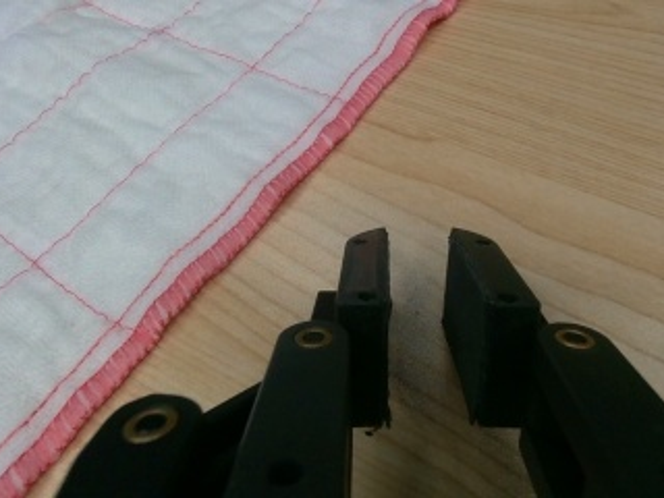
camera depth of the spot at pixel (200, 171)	14.1 cm
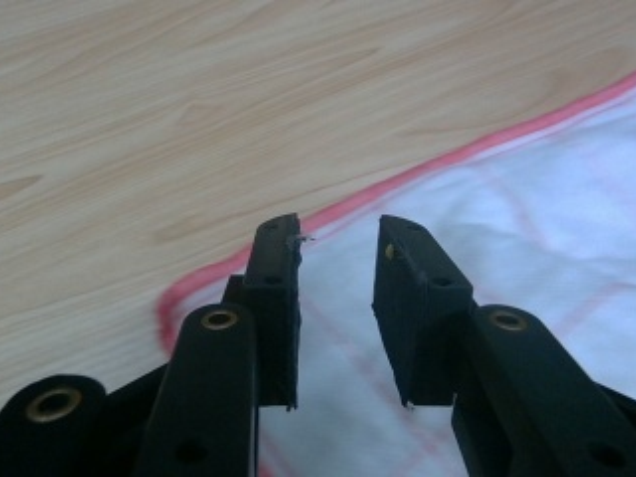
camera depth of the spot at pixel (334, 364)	14.5 cm
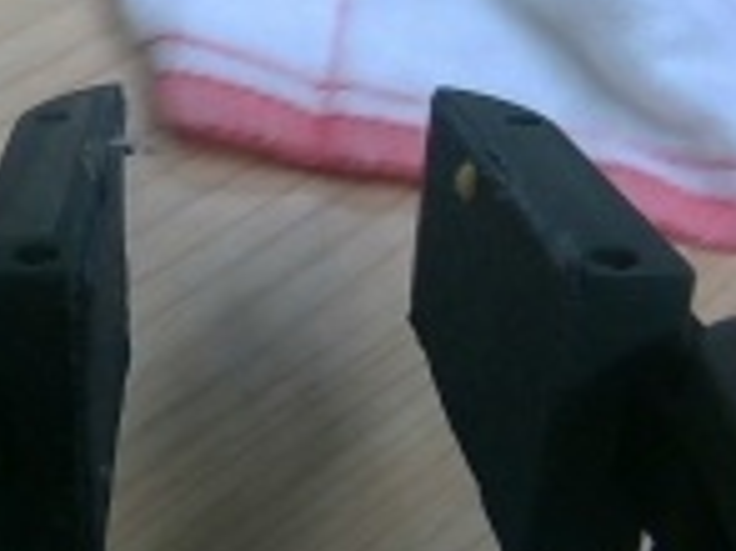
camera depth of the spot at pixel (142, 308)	12.4 cm
